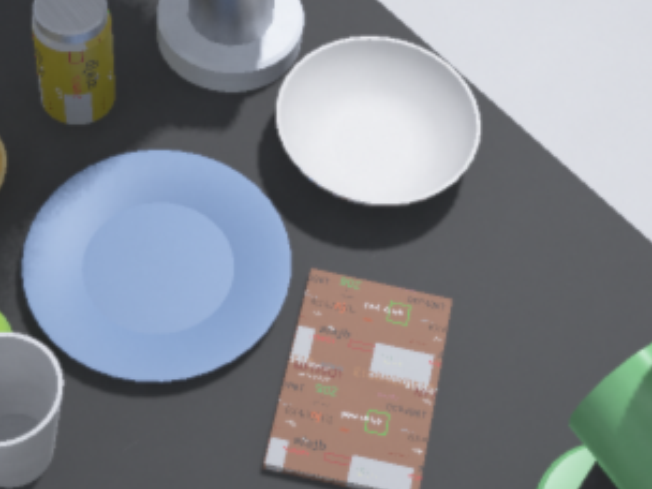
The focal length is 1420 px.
If you measured straight from the jar near 73,52 to the bowl near 378,121 with a ruler, what would you get?
1. 276 millimeters
2. 184 millimeters
3. 123 millimeters
4. 83 millimeters
1. 276 millimeters
Please tell me the depth of point 164,333 as seen from the camera.
1. 1809 millimeters
2. 2906 millimeters
3. 4669 millimeters
4. 1126 millimeters
4. 1126 millimeters
Is the book near 361,387 less than 570 millimeters out from the lens?
1. Yes
2. No
2. No
Determine whether the jar near 73,52 is positioned at a distance of less than 1500 millimeters from the camera.
1. No
2. Yes
2. Yes
What depth would a depth sensor at the camera report for the plate near 157,264?
1. 528 millimeters
2. 1156 millimeters
2. 1156 millimeters
